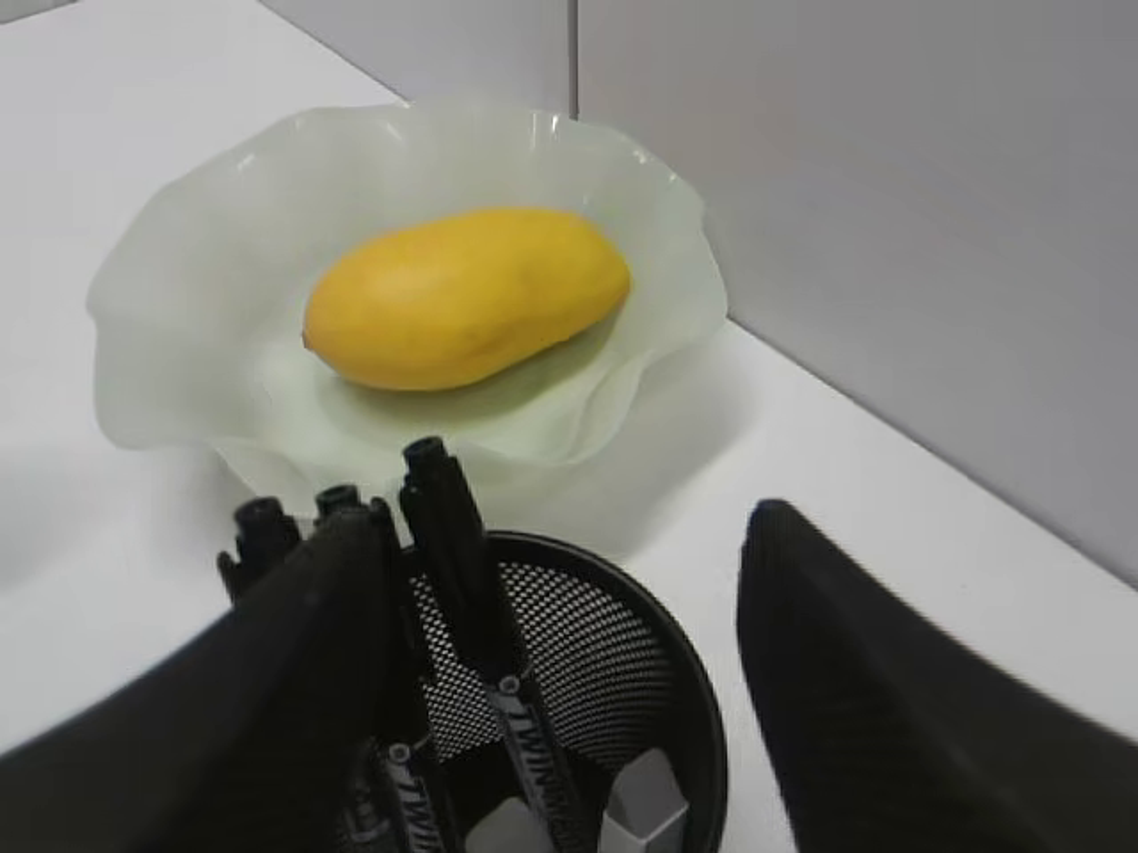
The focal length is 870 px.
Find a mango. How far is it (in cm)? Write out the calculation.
Pixel: (440, 302)
Endpoints: (305, 341), (622, 257)
Apparent size = √((622 - 305)² + (341 - 257)²) = 328 px
Actual size ≈ 12.3 cm
Depth = focal length · actual size / apparent size = 870 · 12.3 / 328 = 32.6 cm
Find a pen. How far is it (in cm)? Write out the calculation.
Pixel: (436, 498)
Endpoints: (462, 662), (519, 641)
Apparent size = √((519 - 462)² + (662 - 641)²) = 61 px
Actual size ≈ 1.1 cm
Depth = focal length · actual size / apparent size = 870 · 1.1 / 61 = 15.7 cm
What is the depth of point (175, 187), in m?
0.34
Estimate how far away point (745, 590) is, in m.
0.12
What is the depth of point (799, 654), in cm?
9.7
